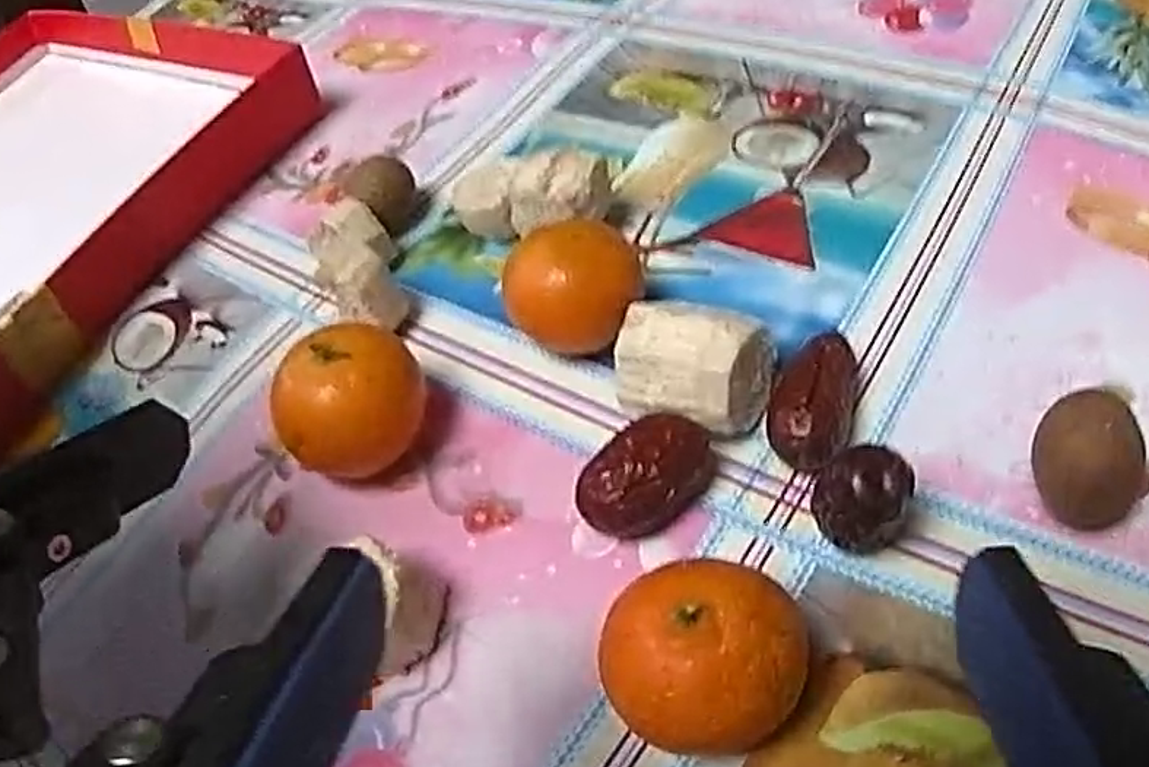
Input: Consider the brown fruit at (1085, 444). Is the orange at (704, 647) to its right or its left in the image? Return JSON.
Output: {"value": "left"}
Input: Assuming the orange at (704, 647) stays put, should the brown fruit at (1085, 444) be carried down or up in the picture to reach it? Return JSON.
Output: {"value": "down"}
Input: Fingers open to 5.1 cm. Is the orange at (704, 647) narrow enough for them? Return JSON.
Output: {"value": true}
